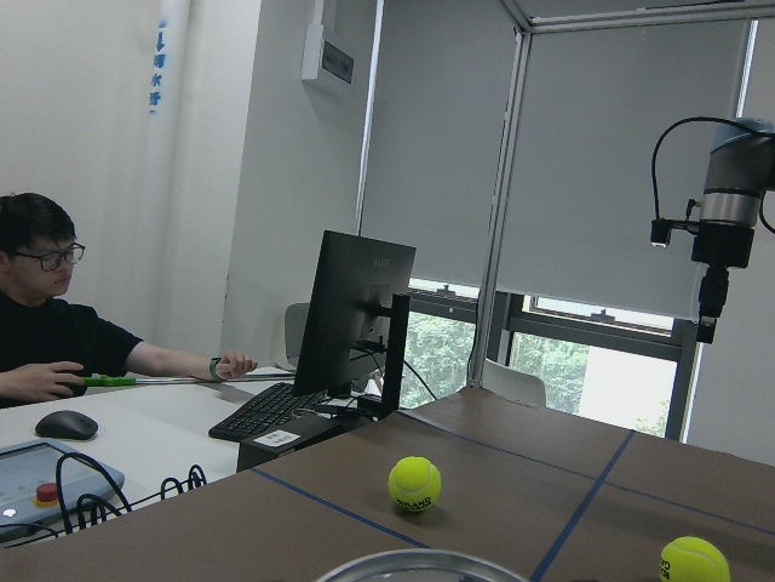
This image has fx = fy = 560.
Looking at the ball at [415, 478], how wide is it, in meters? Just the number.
0.066
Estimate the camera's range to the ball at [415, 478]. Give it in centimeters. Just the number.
71.8
